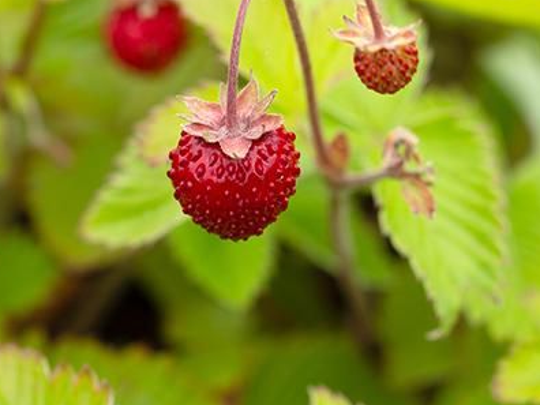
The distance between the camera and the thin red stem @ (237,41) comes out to 16.6 centimeters.
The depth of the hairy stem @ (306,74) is 18.2 centimeters.
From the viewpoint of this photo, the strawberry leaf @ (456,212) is 19.7 centimeters away.
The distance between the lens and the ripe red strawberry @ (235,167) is 16.7 centimeters.
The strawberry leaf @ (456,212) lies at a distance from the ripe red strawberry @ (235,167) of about 3.9 centimeters.
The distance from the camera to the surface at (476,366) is 22.9 centimeters.
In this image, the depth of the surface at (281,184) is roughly 16.8 centimeters.
